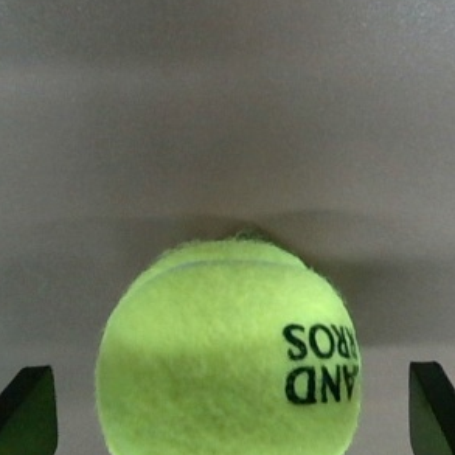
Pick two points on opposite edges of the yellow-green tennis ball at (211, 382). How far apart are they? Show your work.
True span ≈ 6.1 cm
Endpoints: (97, 382), (361, 382)
Apparent span = 361 − 97 = 264 px
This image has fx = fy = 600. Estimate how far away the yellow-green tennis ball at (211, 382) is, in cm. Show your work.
Distance from the camera = focal length × true span / apparent span = 600 × 6.1 / 264 = 13.9 cm
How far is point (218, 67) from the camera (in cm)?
15.9
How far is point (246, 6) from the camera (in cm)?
15.5
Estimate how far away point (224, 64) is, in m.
0.159
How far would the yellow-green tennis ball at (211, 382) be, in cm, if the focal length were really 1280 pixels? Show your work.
Distance from the camera = focal length × true span / apparent span = 1280 × 6.1 / 264 = 29.6 cm
